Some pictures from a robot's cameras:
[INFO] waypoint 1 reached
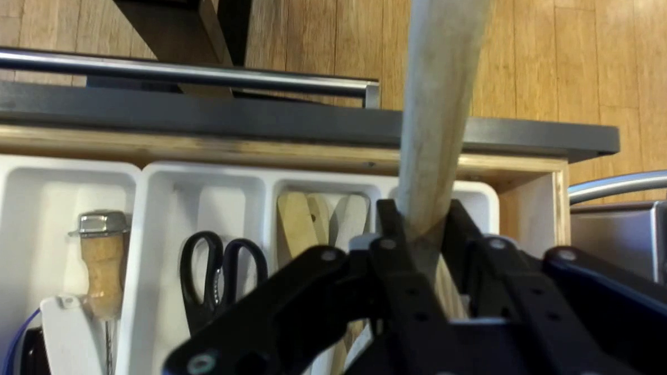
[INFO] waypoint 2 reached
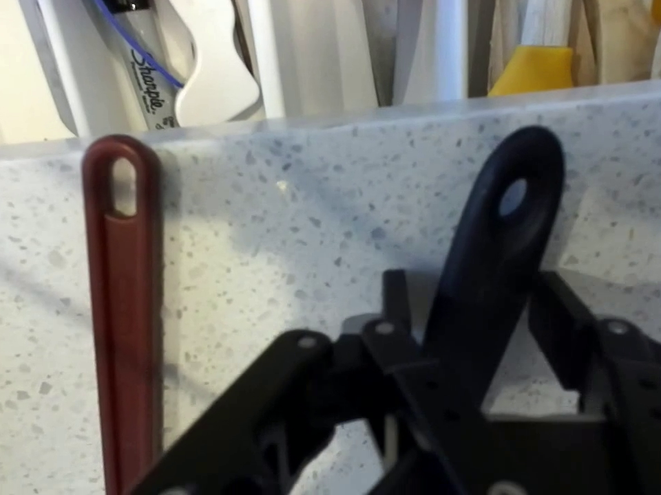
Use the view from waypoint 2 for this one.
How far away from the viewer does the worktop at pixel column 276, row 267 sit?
16.5 cm.

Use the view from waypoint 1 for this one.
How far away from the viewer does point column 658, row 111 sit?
130.9 cm.

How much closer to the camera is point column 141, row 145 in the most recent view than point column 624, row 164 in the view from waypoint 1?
113.4 cm.

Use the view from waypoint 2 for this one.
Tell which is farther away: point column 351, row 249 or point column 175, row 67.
Point column 175, row 67.

